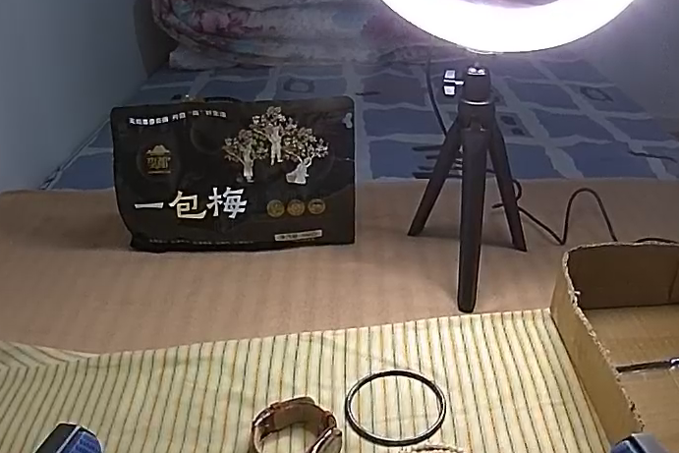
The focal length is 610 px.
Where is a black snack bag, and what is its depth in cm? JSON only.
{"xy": [235, 173], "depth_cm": 56.1}
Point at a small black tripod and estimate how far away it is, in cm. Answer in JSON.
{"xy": [471, 193], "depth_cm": 50.4}
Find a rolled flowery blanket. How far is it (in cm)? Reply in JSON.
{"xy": [250, 1], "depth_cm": 113.5}
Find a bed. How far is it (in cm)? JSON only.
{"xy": [250, 281], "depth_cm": 55.0}
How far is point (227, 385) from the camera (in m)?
0.43
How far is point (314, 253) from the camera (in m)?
0.59
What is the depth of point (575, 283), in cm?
48.0
